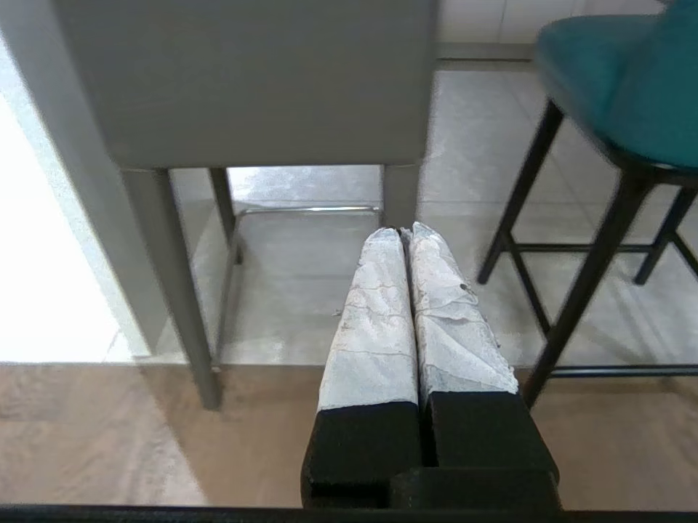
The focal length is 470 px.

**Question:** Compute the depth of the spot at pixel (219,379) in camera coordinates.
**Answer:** 0.968 m

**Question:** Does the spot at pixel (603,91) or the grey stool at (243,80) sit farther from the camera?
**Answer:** The spot at pixel (603,91)

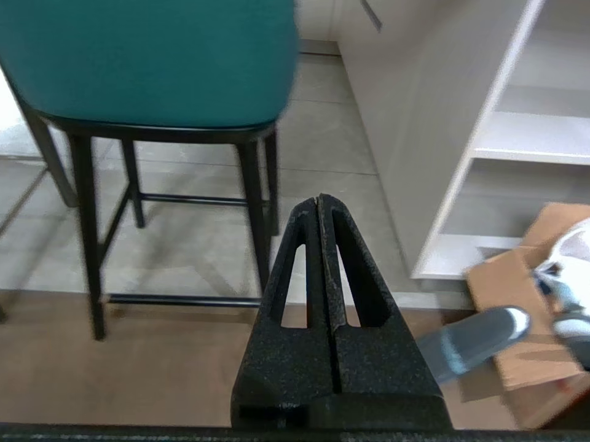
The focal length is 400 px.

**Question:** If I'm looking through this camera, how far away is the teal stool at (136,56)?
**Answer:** 0.458 m

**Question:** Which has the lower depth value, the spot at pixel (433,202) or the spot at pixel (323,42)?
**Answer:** The spot at pixel (433,202)

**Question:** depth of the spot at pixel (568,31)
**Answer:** 0.921 m

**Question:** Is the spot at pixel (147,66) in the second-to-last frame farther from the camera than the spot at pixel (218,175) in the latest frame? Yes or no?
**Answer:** No

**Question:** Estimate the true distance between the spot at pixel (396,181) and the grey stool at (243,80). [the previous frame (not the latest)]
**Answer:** 0.213 m

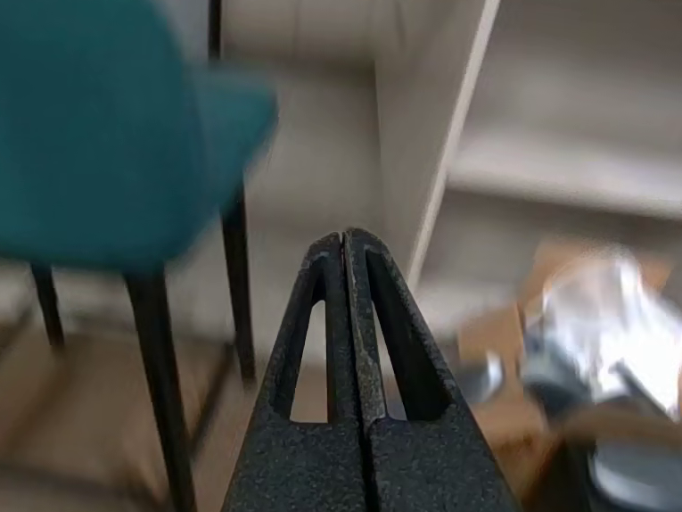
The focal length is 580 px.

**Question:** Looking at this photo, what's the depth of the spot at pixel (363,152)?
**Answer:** 1.999 m

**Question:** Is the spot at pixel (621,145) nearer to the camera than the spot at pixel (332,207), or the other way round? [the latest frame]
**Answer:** The spot at pixel (621,145)

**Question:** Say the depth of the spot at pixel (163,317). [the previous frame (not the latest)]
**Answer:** 0.942 m

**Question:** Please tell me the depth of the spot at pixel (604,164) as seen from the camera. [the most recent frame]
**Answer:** 1.058 m

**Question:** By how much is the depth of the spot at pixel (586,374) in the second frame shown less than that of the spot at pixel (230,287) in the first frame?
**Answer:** 0.499 m

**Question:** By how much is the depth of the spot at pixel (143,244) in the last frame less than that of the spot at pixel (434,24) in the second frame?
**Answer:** 0.402 m

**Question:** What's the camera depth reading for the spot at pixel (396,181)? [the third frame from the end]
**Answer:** 0.590 m

